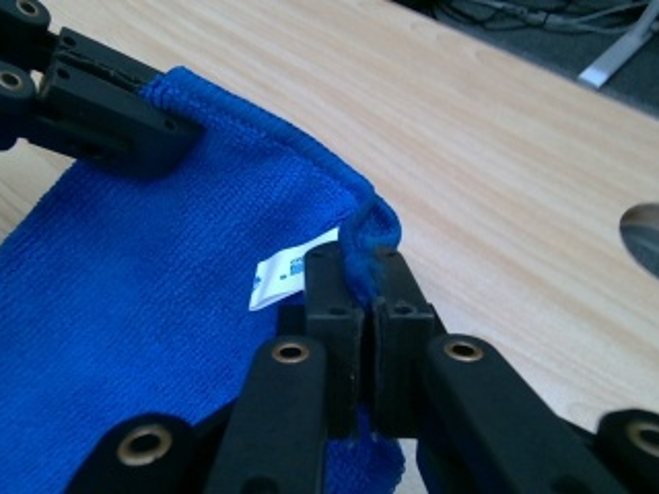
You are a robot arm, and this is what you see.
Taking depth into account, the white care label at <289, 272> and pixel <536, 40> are 1741 millimetres apart.
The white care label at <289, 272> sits 100 millimetres from the camera.
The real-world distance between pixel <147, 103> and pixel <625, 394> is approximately 181 millimetres.
